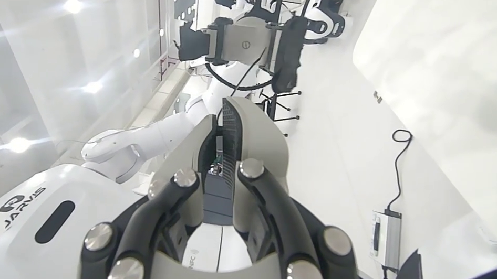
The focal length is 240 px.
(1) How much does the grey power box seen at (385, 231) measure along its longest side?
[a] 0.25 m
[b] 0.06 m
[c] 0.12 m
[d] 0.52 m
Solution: [a]
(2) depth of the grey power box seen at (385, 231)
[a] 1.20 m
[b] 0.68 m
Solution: [a]
